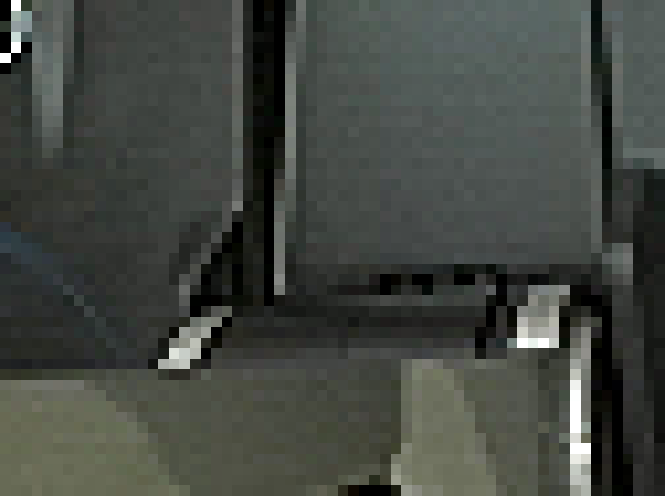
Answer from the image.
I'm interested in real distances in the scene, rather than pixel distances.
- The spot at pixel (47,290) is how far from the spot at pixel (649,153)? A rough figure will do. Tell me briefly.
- I'd say 338 mm.
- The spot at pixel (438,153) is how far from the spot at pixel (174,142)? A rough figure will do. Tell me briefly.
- I'd say 144 mm.
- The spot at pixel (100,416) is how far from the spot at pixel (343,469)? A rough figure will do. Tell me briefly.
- I'd say 77 mm.
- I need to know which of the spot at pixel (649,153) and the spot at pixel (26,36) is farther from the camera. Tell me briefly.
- The spot at pixel (26,36), I'd say.
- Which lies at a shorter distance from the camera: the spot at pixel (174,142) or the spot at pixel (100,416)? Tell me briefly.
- The spot at pixel (100,416) is nearer the lens.
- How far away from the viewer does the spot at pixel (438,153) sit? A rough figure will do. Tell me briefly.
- I'd estimate 471 mm.
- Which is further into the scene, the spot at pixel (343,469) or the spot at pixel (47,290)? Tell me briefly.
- the spot at pixel (47,290)
